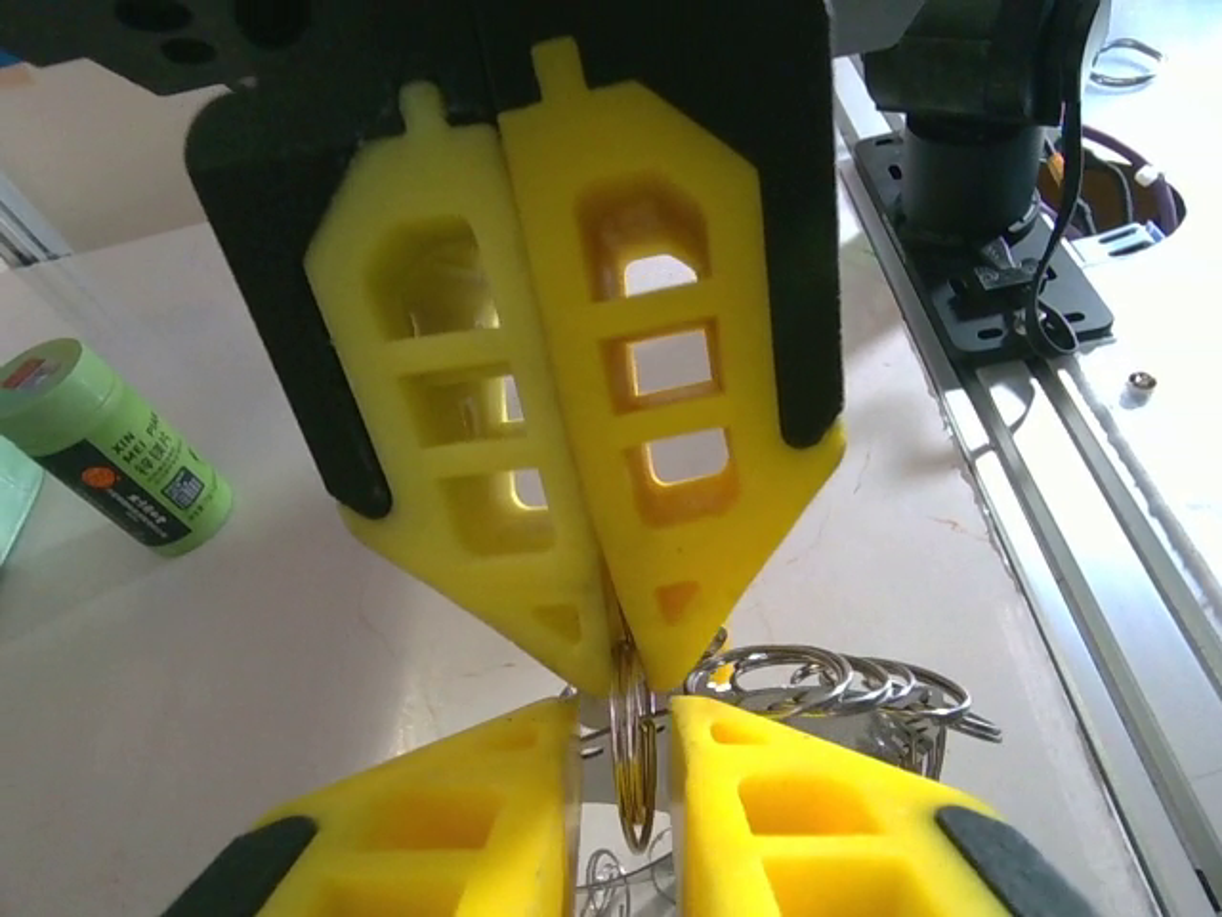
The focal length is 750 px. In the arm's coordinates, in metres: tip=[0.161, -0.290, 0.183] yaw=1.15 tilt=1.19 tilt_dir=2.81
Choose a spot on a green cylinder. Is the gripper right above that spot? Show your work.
Green cylinder: pixel (69, 411)
Going straight down, the gripper lands at: (624, 737)
Offset right in the image ≈ -0.256 m
Offset up in the image ≈ 0.189 m
Image right, in the arm's axes = (cos(yaw), sin(yaw)) = (cos(1.15), sin(1.15)) = (0.408, 0.913)
Image up, in the arm's axes = (-sin(yaw), cos(yaw)) = (-0.913, 0.408)
Move = offset right · image right + offset up · image up = -0.256 · (0.408, 0.913) + 0.189 · (-0.913, 0.408) = (-0.277, -0.157) m
Target = tip + move = (0.161, -0.290) + (-0.277, -0.157) = (-0.116, -0.447) m
Distance to move = √((-0.277)² + (-0.157)²) = 0.318 m
Lined up (within 0.02 m)? 0.318 ≥ 0.02, so no
